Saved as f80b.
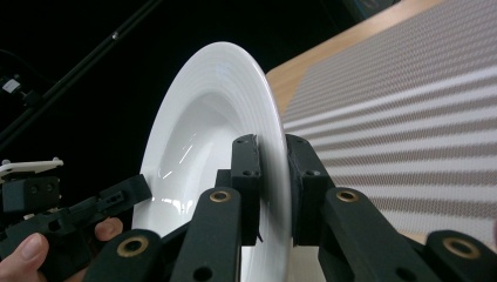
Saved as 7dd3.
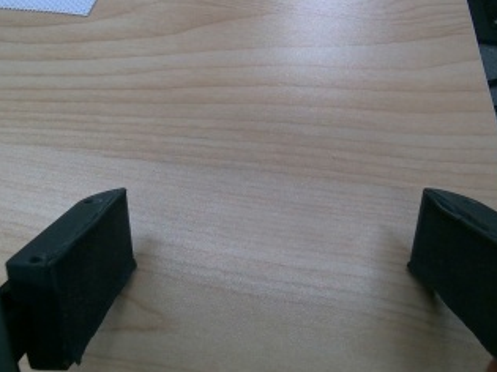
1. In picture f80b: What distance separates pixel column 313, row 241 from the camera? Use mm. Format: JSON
{"result_mm": 78}
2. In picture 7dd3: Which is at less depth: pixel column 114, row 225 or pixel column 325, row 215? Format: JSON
{"result": "pixel column 114, row 225"}
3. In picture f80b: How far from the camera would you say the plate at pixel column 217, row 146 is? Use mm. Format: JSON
{"result_mm": 189}
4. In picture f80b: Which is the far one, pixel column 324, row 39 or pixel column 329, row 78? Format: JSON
{"result": "pixel column 324, row 39"}
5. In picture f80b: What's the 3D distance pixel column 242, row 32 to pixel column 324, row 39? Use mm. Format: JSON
{"result_mm": 447}
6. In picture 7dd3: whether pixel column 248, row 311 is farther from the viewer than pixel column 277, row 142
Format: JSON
{"result": false}
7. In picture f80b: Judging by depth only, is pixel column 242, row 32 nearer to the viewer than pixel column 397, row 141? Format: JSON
{"result": false}
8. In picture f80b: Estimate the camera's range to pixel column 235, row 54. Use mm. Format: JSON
{"result_mm": 131}
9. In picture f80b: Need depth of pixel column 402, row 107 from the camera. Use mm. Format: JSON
{"result_mm": 249}
